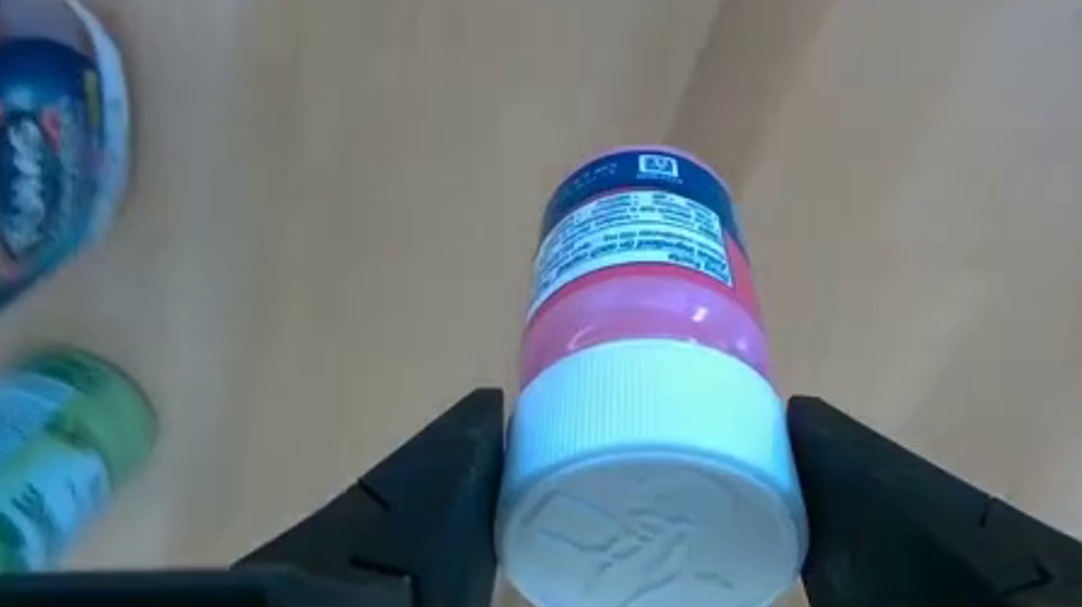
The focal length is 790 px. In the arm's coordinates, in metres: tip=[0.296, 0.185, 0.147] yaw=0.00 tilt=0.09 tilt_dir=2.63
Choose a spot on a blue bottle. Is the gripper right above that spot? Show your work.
Blue bottle: pixel (10, 143)
Going straight down, the gripper lands at: (657, 431)
Gap right in the image ~ -0.128 m
Gap up in the image ~ 0.034 m
Image right, in the arm's axes = (cos(yaw), sin(yaw)) = (cos(0.00), sin(0.00)) = (1.000, 0.000)
Image up, in the arm's axes = (-sin(yaw), cos(yaw)) = (0.000, 1.000)
Move = gap right * image right + gap up * image up = -0.128 * (1.000, 0.000) + 0.034 * (0.000, 1.000) = (-0.128, 0.034) m
New position = tip + move = (0.296, 0.185) + (-0.128, 0.034) = (0.168, 0.219) m
Length of the move = sqrt((-0.128)**2 + 0.034**2) = 0.132 m
Lined up (within 0.02 m)? 0.132 >= 0.02, so no
